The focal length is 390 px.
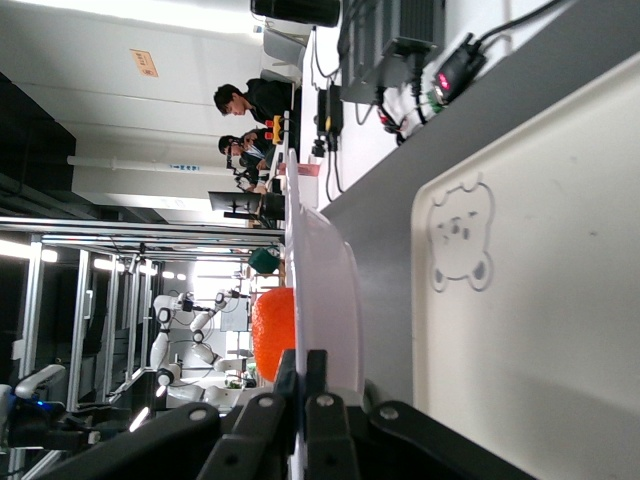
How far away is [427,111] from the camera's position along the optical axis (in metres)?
0.461

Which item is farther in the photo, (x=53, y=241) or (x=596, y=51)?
(x=53, y=241)

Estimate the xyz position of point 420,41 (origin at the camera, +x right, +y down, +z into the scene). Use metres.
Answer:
(0.107, -0.220, 0.423)

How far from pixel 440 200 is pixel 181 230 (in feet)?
3.944

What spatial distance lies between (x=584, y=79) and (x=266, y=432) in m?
0.271

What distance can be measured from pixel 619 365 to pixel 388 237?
0.357 meters

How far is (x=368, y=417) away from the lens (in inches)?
4.53

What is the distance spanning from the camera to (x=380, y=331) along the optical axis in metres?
0.550

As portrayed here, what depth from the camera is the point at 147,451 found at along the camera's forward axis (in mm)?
94

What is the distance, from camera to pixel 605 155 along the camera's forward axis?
0.711ft

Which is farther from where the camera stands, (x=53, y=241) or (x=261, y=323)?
(x=53, y=241)

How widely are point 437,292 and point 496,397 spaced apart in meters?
0.122

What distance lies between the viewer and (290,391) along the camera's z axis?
128 millimetres

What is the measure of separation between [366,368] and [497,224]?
1.207 ft

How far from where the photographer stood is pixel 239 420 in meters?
0.108

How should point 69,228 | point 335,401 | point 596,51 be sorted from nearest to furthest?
1. point 335,401
2. point 596,51
3. point 69,228

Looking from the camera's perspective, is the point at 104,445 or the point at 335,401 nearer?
the point at 104,445

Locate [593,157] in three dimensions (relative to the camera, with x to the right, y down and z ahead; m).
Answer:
(0.158, -0.049, 0.224)

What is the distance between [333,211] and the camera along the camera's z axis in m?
0.883

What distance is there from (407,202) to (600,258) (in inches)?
11.20

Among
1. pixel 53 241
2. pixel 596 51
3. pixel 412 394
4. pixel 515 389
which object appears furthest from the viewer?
pixel 53 241

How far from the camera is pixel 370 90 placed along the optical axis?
57.2 cm

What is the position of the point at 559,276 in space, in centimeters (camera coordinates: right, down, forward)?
(14.9, 2.2, 24.2)
